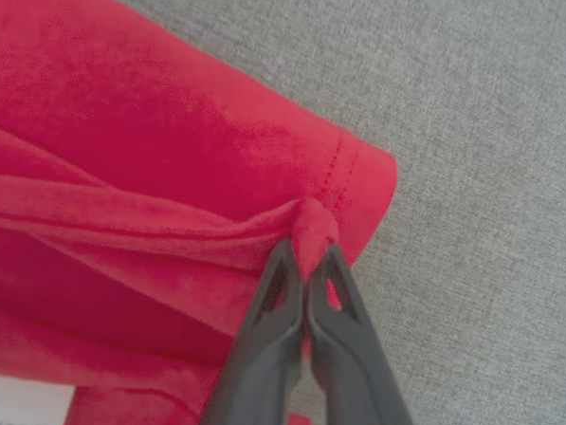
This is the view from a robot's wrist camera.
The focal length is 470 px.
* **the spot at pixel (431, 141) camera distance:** 150 mm
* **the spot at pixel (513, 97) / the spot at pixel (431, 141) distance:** 40 mm
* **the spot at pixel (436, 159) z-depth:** 150 mm
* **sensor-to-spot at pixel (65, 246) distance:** 113 mm
